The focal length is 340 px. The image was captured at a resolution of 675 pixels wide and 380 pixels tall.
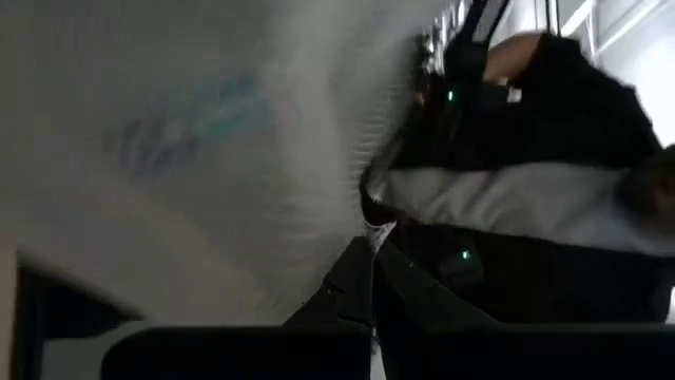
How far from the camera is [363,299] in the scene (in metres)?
0.07

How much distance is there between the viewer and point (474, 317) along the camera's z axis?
0.196ft

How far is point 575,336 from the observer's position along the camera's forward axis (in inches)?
1.38

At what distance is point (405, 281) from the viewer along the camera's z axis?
0.244 ft

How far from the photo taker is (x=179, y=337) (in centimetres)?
3.5

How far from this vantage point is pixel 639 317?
1.790 ft

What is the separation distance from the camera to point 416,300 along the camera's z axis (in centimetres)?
6.6

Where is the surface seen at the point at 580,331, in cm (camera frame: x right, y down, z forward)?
(2.5, 1.4, 3.5)

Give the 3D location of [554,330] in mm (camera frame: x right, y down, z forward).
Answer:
(22, 14, 35)

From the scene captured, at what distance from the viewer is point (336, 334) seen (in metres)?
0.04

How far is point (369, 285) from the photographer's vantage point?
7.3cm
